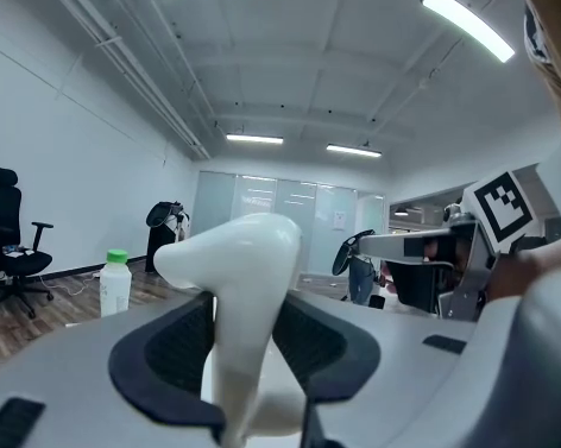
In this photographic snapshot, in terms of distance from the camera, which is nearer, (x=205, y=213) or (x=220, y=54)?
(x=220, y=54)

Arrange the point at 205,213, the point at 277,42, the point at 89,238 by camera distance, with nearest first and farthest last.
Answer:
the point at 89,238, the point at 277,42, the point at 205,213

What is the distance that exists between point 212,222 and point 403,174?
17.530 ft

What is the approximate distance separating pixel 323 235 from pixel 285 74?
12.108ft

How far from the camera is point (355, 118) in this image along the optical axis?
3.756 m

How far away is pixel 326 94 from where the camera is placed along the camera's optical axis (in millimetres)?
3112

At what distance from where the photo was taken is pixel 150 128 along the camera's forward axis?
237.2 centimetres

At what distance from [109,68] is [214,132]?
3.121 meters

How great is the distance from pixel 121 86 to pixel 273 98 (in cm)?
285.4

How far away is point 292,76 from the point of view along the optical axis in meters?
2.685

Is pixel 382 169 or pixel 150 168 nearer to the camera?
pixel 150 168

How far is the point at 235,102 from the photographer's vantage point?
340.2 centimetres

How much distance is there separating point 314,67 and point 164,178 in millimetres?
3475

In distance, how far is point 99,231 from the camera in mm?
1699

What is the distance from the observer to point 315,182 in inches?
183.96

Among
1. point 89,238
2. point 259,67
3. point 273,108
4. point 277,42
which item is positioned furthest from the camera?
point 273,108

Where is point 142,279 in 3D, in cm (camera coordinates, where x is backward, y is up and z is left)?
(-205.5, -86.0, 193.4)

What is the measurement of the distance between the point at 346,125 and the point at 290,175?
1815 mm

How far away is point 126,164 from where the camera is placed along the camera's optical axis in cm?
201.2

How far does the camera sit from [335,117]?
3707 mm

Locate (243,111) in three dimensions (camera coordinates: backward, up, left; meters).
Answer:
(-3.503, 2.536, 0.759)

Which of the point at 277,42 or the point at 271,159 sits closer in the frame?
the point at 277,42

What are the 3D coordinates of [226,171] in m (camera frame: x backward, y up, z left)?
(-4.501, 1.405, 1.421)
